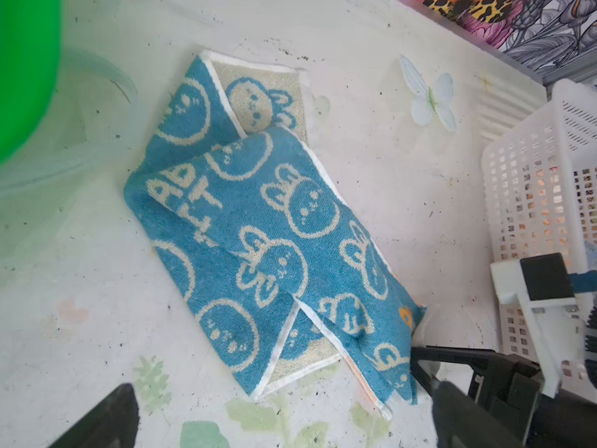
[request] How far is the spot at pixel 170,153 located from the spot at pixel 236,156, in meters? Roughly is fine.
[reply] From the spot at pixel 170,153 to the spot at pixel 236,156 it is 0.05 meters.
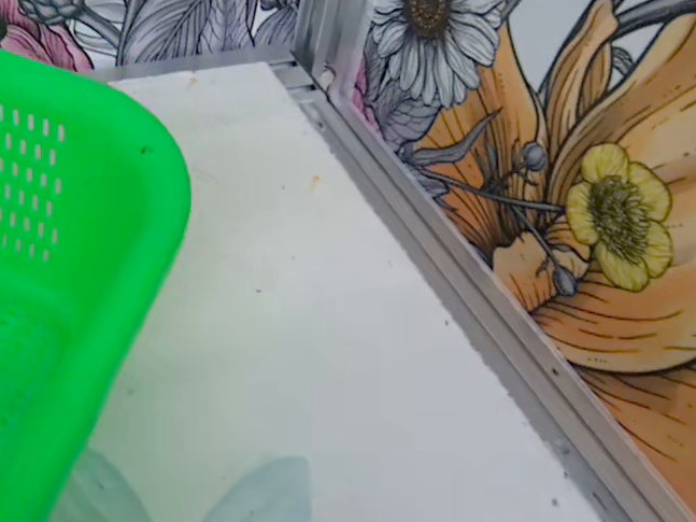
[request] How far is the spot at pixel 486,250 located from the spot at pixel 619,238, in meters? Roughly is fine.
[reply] From the spot at pixel 486,250 to the spot at pixel 619,238 it is 0.09 meters.
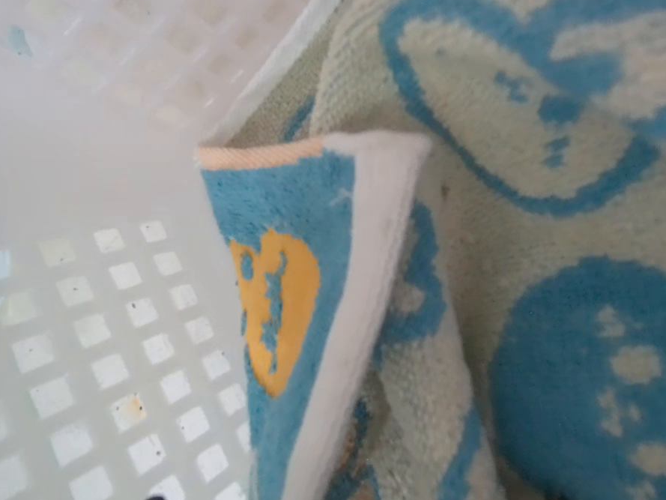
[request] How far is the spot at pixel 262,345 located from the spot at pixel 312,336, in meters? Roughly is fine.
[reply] From the spot at pixel 262,345 to the spot at pixel 312,336 it is 0.02 meters.
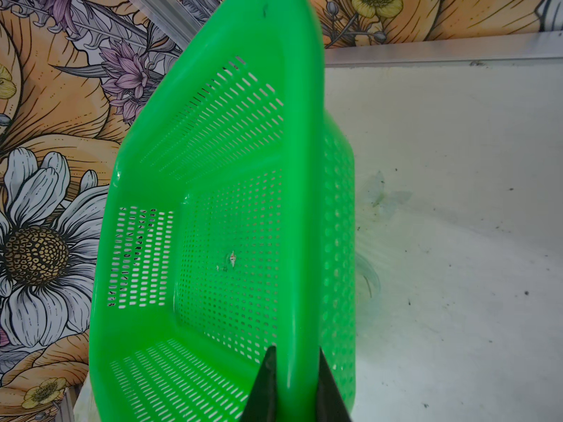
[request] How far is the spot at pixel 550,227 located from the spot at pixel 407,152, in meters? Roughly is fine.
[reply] From the spot at pixel 550,227 to the spot at pixel 407,152 it is 0.11 meters.
